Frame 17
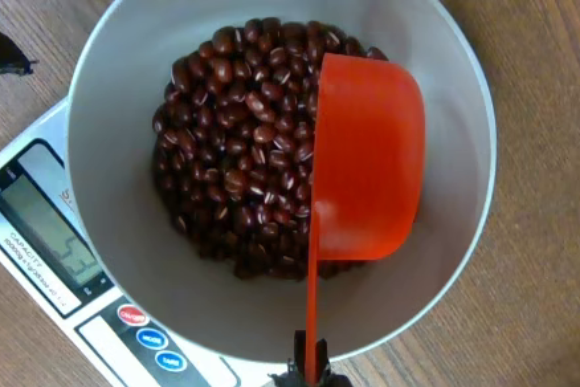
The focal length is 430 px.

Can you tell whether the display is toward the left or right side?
left
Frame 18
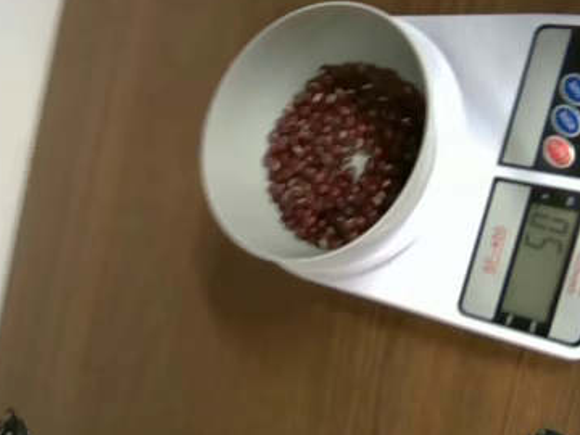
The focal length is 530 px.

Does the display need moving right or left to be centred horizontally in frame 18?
left
